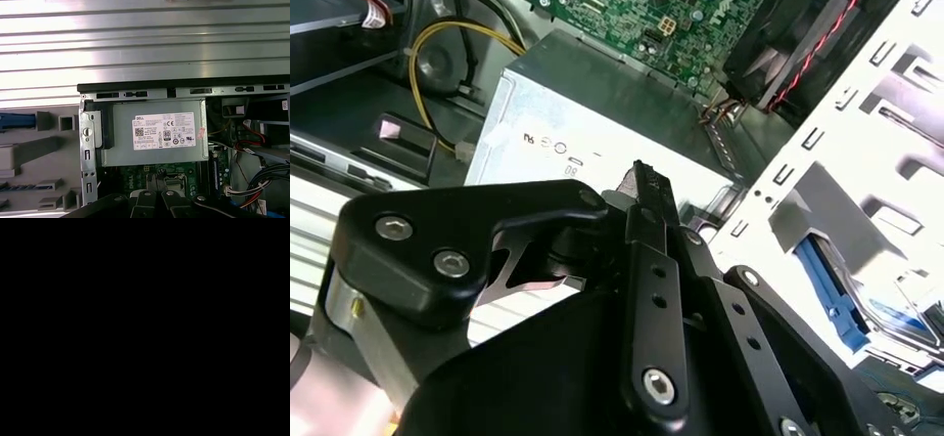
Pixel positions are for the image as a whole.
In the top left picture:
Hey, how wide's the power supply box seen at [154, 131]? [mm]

Approx. 75 mm.

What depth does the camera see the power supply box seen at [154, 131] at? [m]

Approx. 0.222 m.

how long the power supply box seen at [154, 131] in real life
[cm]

Approx. 11.2 cm.

